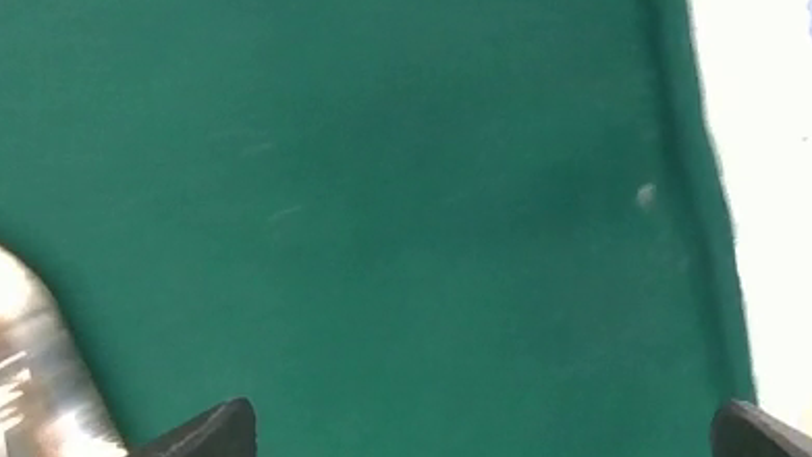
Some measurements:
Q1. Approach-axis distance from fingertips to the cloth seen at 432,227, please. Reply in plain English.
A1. The along-axis distance from the fingertips to the cloth seen at 432,227 works out to 0.080 m.

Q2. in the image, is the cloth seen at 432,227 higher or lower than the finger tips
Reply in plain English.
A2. The cloth seen at 432,227 is higher in the image.

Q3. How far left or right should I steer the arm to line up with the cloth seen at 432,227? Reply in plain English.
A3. Compared with the fingertips, the cloth seen at 432,227 sits off to the side by 0.014 m left.

